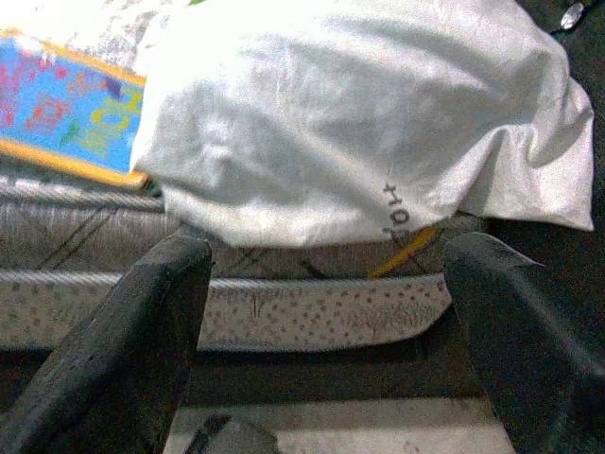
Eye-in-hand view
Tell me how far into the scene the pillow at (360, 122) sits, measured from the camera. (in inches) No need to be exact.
10
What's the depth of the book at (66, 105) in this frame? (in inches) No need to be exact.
14
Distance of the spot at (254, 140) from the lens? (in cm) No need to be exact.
26
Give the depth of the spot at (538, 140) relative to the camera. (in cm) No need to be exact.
28
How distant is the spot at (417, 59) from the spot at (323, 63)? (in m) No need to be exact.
0.06
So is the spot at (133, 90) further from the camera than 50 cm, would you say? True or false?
False.
